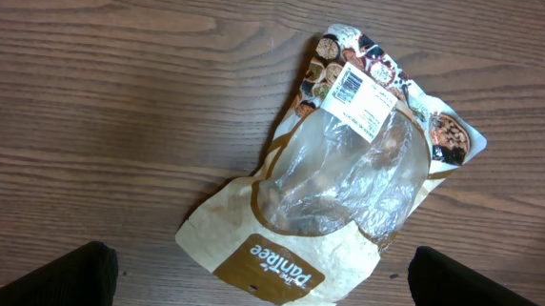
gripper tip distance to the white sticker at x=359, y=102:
155 millimetres
